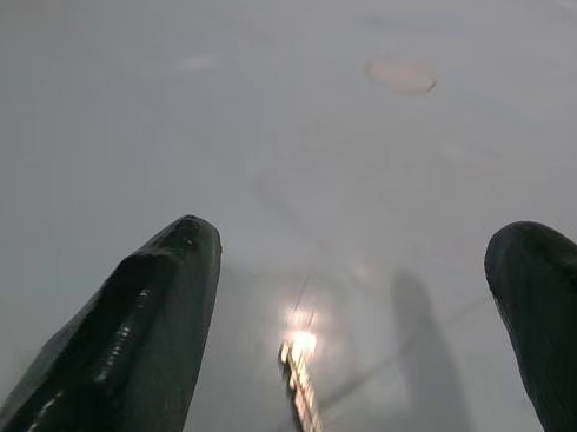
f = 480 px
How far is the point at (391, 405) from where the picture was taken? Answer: 0.135 m
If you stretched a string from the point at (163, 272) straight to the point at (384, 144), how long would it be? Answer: 0.187 m
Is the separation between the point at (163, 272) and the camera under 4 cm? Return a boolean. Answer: false
